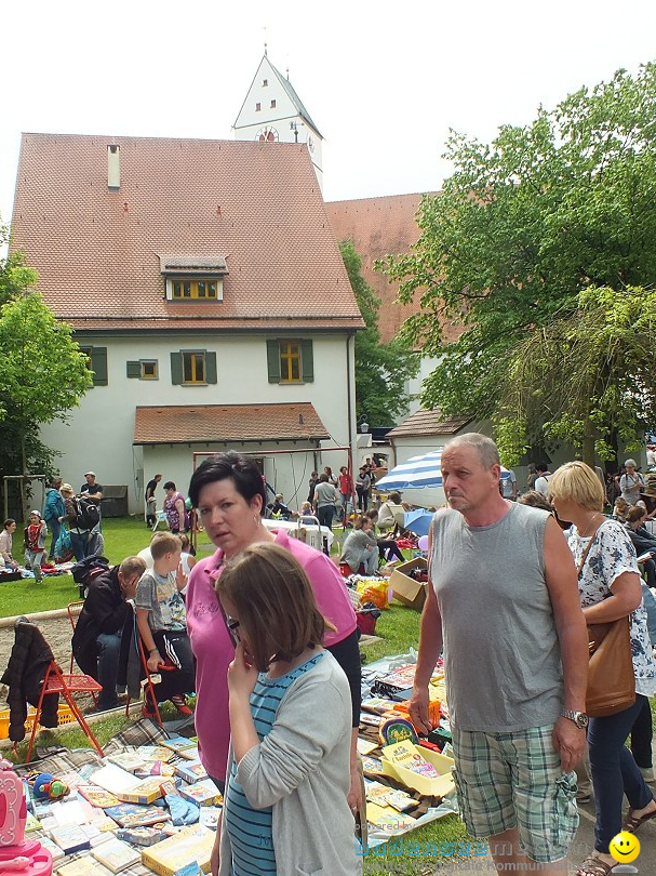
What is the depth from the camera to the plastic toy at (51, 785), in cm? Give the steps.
Opposite edges: (31, 788), (70, 788)
Physical size parallel to the image plane ≈ 24.6 cm
Apparent size = 70 - 31 = 39 px
Focal length ≈ 740 px
Distance = focal length * physical size / apparent size = 740 * 24.6 / 39 = 466.8 cm
